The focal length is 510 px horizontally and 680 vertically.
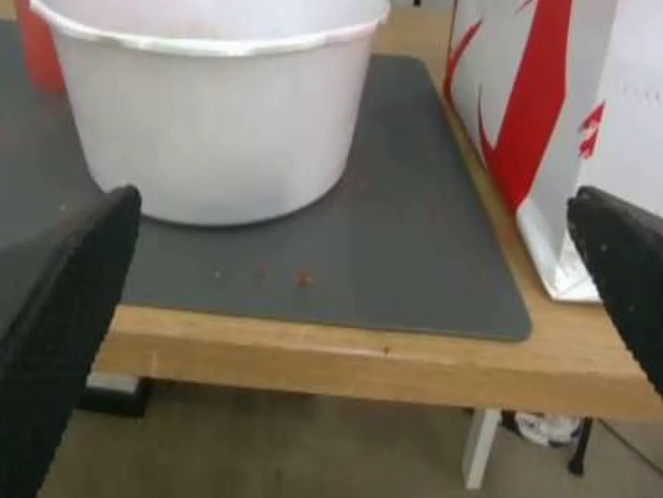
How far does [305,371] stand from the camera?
25.0cm

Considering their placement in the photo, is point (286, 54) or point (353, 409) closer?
point (286, 54)

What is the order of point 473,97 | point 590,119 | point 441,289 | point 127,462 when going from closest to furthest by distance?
1. point 590,119
2. point 441,289
3. point 473,97
4. point 127,462

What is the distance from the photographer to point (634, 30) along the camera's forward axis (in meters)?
0.233

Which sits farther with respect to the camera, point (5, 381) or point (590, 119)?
point (590, 119)

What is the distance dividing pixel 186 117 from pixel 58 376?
19.4 centimetres

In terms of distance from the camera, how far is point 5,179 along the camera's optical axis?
0.330 metres

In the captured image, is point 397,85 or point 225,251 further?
point 397,85

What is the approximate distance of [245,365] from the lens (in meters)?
0.250

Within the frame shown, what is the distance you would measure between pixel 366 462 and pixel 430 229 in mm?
1016

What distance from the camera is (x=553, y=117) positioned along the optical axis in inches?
11.11

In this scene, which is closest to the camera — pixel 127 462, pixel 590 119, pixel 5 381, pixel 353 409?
pixel 5 381

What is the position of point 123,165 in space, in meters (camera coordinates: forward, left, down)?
(0.291, 0.121, -0.037)

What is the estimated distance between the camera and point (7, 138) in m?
0.371

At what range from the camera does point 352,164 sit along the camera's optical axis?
0.396 m

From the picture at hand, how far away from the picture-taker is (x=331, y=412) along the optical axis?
4.476 feet

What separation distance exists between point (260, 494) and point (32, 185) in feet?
3.164

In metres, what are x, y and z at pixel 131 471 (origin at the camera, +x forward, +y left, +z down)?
(1.182, 0.460, 0.380)

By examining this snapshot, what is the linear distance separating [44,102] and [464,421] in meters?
1.214

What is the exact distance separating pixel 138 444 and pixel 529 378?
117.1 cm

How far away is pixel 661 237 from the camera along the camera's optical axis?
3.81 inches

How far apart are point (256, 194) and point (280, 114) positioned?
4.2cm

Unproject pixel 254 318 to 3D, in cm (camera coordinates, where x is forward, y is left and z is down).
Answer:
(26.1, 3.9, 2.6)
